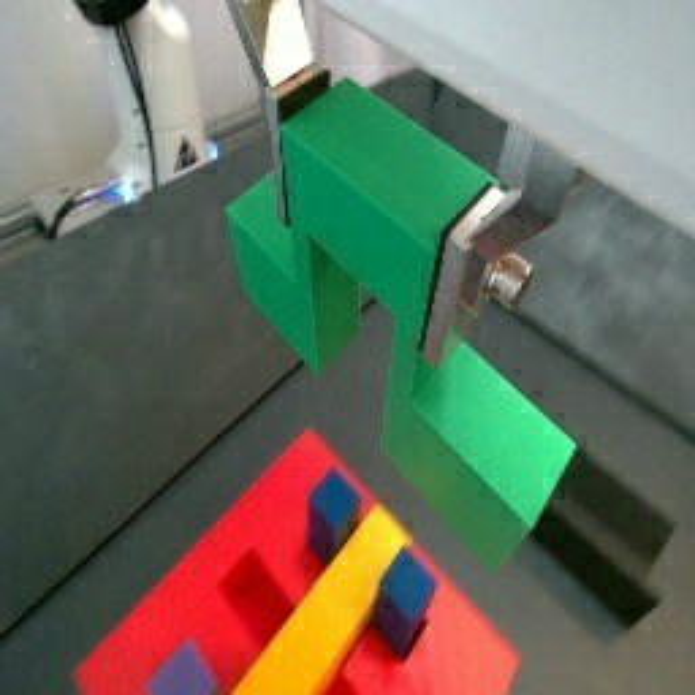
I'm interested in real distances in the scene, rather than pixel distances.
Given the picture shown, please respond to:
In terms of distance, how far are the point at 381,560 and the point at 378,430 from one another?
17.7 cm

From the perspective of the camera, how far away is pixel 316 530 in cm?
33.4

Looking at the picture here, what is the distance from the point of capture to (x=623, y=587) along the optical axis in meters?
0.373

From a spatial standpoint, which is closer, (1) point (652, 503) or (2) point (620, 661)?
(2) point (620, 661)

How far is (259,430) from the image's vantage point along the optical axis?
1.591 ft

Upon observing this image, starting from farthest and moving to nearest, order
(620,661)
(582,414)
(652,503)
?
(582,414) → (652,503) → (620,661)

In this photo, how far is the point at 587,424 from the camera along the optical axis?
0.514m

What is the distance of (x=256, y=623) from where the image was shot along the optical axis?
36.2 cm

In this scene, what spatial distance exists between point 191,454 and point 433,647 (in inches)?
10.89

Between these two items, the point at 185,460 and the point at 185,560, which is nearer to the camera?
the point at 185,560

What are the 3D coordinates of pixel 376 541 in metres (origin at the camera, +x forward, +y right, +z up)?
(0.333, 0.029, -0.112)

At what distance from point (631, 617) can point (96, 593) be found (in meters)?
0.482

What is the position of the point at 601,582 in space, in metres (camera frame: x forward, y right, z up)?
(0.388, 0.242, -0.160)

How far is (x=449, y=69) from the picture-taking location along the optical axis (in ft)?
0.237

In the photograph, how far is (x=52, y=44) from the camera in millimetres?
654

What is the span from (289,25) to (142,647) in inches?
12.67

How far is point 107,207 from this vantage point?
625 millimetres

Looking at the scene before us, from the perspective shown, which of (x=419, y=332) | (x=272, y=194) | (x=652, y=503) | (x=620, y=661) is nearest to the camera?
(x=419, y=332)

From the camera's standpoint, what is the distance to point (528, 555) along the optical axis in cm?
42.0

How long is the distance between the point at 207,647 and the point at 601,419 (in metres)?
0.481

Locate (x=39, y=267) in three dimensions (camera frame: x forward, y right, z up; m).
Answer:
(0.374, -0.267, 0.055)

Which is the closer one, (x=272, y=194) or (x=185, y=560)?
(x=272, y=194)

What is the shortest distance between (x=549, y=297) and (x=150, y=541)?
21.67 inches
